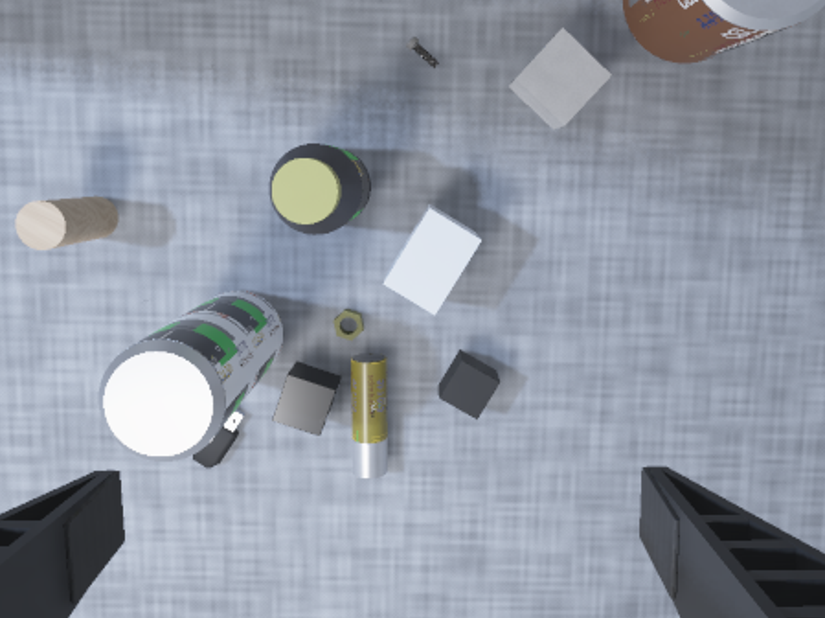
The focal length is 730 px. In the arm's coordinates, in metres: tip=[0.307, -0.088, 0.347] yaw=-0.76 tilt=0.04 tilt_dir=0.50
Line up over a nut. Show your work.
Nut: at (348, 333)
Spot straight below the gripper: (412, 281)
Gap right in the image ≈ -0.039 m
Gap up in the image ≈ -0.039 m
Image right, in the arm's axes = (cos(yaw), sin(yaw)) = (cos(-0.76), sin(-0.76)) = (0.725, -0.689)
Image up, in the arm's axes = (-sin(yaw), cos(yaw)) = (0.689, 0.725)
Move = gap right × image right + gap up × image up = -0.039 × (0.725, -0.689) + (-0.039) × (0.689, 0.725) = (-0.055, -0.001) m
Goal = tip + move = (0.307, -0.088) + (-0.055, -0.001) = (0.252, -0.089) m
Distance to move = √((-0.055)² + (-0.001)²) = 0.055 m
Lined up already (within 0.02 m)? 0.055 ≥ 0.02, so no
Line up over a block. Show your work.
Block: at (432, 260)
Spot straight below the gripper: (412, 281)
Gap right in the image ≈ 0.011 m
Gap up in the image ≈ 0.010 m
Image right, in the arm's axes = (cos(yaw), sin(yaw)) = (cos(-0.76), sin(-0.76)) = (0.725, -0.689)
Image up, in the arm's axes = (-sin(yaw), cos(yaw)) = (0.689, 0.725)
Move = gap right × image right + gap up × image up = 0.011 × (0.725, -0.689) + 0.010 × (0.689, 0.725) = (0.015, 0.000) m
Goal = tip + move = (0.307, -0.088) + (0.015, 0.000) = (0.322, -0.088) m
Distance to move = √(0.015² + 0.000²) = 0.015 m
Lined up already (within 0.02 m)? 0.015 < 0.02, so yes
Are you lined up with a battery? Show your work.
Battery: at (370, 414)
Spot straight below the gripper: (412, 281)
Gap right in the image ≈ -0.026 m
Gap up in the image ≈ -0.083 m
Image right, in the arm's axes = (cos(yaw), sin(yaw)) = (cos(-0.76), sin(-0.76)) = (0.725, -0.689)
Image up, in the arm's axes = (-sin(yaw), cos(yaw)) = (0.689, 0.725)
Move = gap right × image right + gap up × image up = -0.026 × (0.725, -0.689) + (-0.083) × (0.689, 0.725) = (-0.076, -0.042) m
Goal = tip + move = (0.307, -0.088) + (-0.076, -0.042) = (0.231, -0.130) m
Distance to move = √((-0.076)² + (-0.042)²) = 0.087 m
Lined up (within 0.02 m)? 0.087 ≥ 0.02, so no
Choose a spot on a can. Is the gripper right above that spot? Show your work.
Can: at (190, 376)
Spot straight below the gripper: (412, 281)
Gap right in the image ≈ -0.091 m
Gap up in the image ≈ -0.027 m
Image right, in the arm's axes = (cos(yaw), sin(yaw)) = (cos(-0.76), sin(-0.76)) = (0.725, -0.689)
Image up, in the arm's axes = (-sin(yaw), cos(yaw)) = (0.689, 0.725)
Move = gap right × image right + gap up × image up = -0.091 × (0.725, -0.689) + (-0.027) × (0.689, 0.725) = (-0.085, 0.043) m
Goal = tip + move = (0.307, -0.088) + (-0.085, 0.043) = (0.222, -0.045) m
Distance to move = √((-0.085)² + 0.043²) = 0.095 m
Lined up (within 0.02 m)? 0.095 ≥ 0.02, so no
